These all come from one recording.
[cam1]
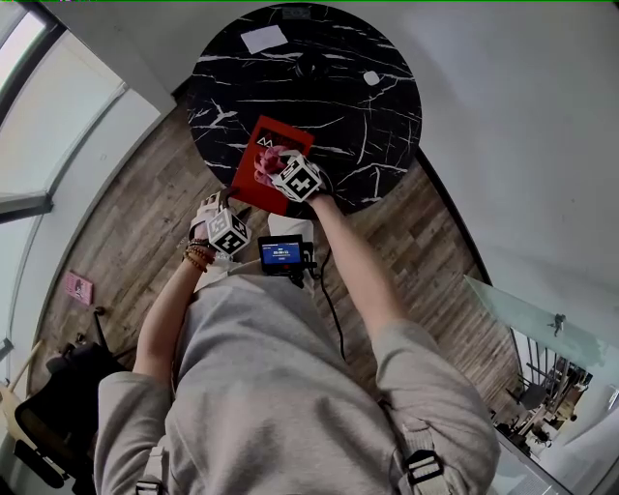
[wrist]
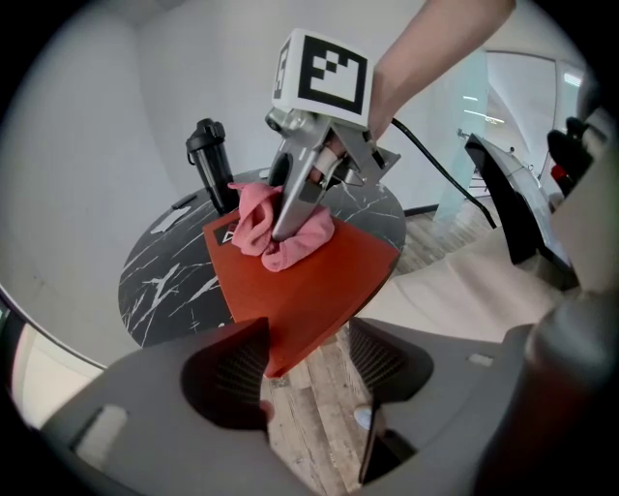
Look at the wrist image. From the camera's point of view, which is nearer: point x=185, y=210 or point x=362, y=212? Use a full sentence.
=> Looking at point x=185, y=210 and point x=362, y=212, the camera sits closer to point x=362, y=212.
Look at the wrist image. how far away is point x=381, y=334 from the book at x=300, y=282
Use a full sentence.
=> A string stretched from the book at x=300, y=282 to point x=381, y=334 would measure 86 mm.
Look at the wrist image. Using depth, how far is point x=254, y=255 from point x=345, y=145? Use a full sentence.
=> The distance separating point x=254, y=255 and point x=345, y=145 is roughly 140 mm.
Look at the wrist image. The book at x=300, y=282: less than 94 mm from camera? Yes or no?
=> no
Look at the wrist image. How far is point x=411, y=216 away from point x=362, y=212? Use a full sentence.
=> From point x=411, y=216 to point x=362, y=212 it is 1787 mm.
